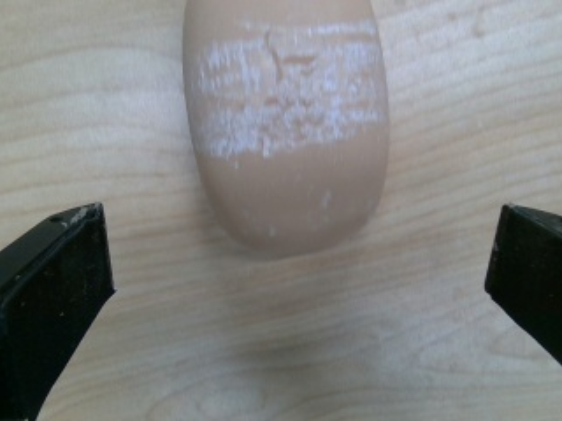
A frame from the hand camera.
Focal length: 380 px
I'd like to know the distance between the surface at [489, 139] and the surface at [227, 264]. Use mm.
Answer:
Best guess: 98 mm.
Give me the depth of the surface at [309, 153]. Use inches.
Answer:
It's 4.1 in away.
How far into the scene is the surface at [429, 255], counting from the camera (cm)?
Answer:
Approximately 13.4 cm.
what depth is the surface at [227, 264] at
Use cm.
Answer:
Around 13.2 cm.
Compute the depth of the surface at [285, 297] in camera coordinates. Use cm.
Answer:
Depth: 13.4 cm.
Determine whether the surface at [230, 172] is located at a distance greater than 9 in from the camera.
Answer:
No
